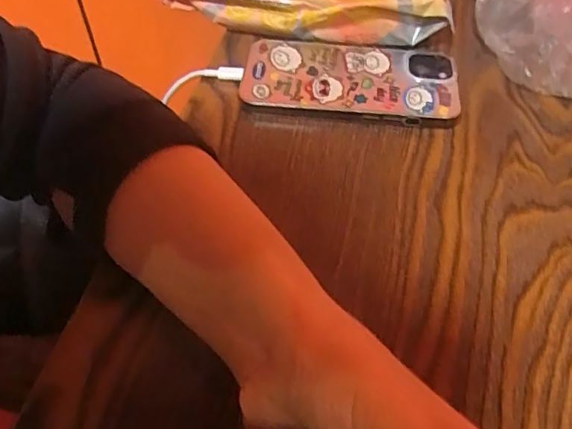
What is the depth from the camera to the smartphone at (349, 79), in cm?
38.3
